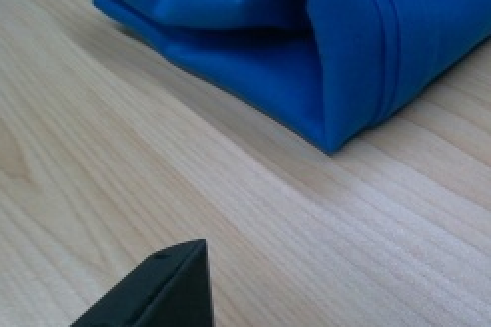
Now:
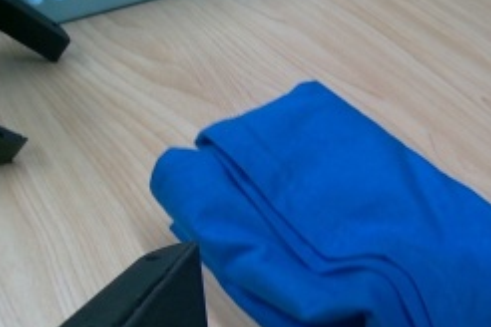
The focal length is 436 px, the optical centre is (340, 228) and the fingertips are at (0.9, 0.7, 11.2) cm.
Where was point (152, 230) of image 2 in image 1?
[81, 24]
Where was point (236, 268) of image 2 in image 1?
[164, 3]
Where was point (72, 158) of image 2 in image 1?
out of view
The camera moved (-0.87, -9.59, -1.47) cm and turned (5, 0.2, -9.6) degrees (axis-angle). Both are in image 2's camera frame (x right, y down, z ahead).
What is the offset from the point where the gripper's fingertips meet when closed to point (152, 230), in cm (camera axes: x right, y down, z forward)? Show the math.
Match in image 1: (81, 24)
Lens distortion: small
With the camera's turn undone = (81, 24) rotated by (-5, -0.2, 9.6) degrees = (122, 30)
Shift in y = 30 - 230 = -200 px
Pixels from centre = 30 - 228 = -198 px
Depth = (focal length * move down - pixels from centre * move ahead) / shift = (436 * (-9.59) - (-198) * (-1.47)) / (-200) = (-4181.24 - 291.06) / (-200) = -4472.3 / (-200) = 22.4 cm
Right of the camera = (x - centre x) * depth / focal length = (152 - 340) * 22.4 / 436 = -9.7 cm
Down from the camera = (y - centre y) * depth / focal length = (230 - 228) * 22.4 / 436 = 0.1 cm
From the fingertips = (right, down, depth) - fingertips = (-9.7, 0.1, 22.4) - (0.9, 0.7, 11.2) = (-10.6, -0.6, 11.2) cm
Between the fingers? no
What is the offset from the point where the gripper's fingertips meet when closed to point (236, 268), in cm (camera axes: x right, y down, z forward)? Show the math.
Match in image 1: (164, 3)
Lens distortion: small
With the camera's turn undone = (164, 3) rotated by (-5, -0.2, 9.6) degrees = (205, 24)
Shift in y = 24 - 268 = -244 px
Pixels from centre = 24 - 228 = -204 px
Depth = (focal length * move down - pixels from centre * move ahead) / shift = (436 * (-9.59) - (-204) * (-1.47)) / (-244) = (-4181.24 - 299.88) / (-244) = -4481.12 / (-244) = 18.4 cm
Right of the camera = (x - centre x) * depth / focal length = (236 - 340) * 18.4 / 436 = -4.4 cm
Down from the camera = (y - centre y) * depth / focal length = (268 - 228) * 18.4 / 436 = 1.7 cm
From the fingertips = (right, down, depth) - fingertips = (-4.4, 1.7, 18.4) - (0.9, 0.7, 11.2) = (-5.3, 1.0, 7.2) cm
Between the fingers? no
